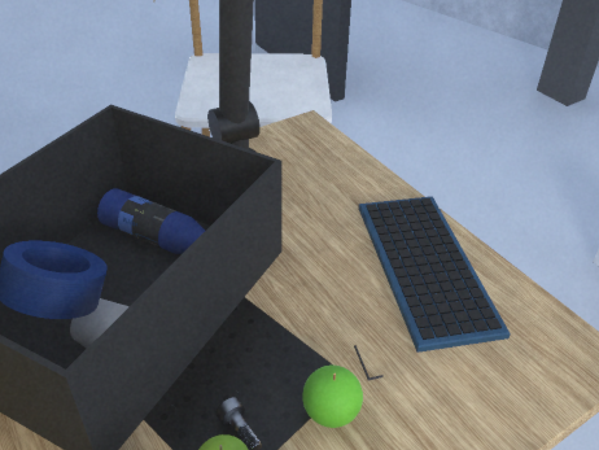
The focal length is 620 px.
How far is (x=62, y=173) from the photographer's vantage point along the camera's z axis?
89.5 cm

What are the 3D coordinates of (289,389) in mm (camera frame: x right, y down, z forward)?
(-12, 202, 765)

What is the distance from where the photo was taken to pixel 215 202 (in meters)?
0.951

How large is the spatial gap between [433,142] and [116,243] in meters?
1.760

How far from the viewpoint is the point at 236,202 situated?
0.770 metres

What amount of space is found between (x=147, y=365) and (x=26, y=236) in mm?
310

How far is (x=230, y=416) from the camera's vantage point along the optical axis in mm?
711

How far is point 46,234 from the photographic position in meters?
0.906

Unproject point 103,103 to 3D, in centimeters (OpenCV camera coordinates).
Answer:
(-83.8, -52.2, 265.0)

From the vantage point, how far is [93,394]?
0.622m

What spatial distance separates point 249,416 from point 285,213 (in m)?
0.379

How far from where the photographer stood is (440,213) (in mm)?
1007

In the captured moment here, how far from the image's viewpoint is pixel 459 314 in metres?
0.839

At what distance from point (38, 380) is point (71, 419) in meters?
0.054

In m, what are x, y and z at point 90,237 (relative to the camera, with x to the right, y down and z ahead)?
(-0.323, 0.020, 0.964)

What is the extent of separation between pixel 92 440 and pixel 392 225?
0.540 m

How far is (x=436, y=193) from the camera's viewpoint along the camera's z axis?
2.210 m
